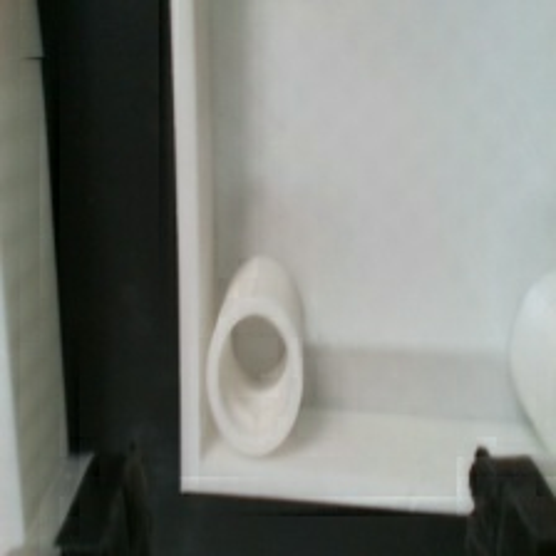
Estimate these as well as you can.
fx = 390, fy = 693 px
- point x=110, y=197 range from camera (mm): 154
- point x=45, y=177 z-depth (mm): 151
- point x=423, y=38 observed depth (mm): 139
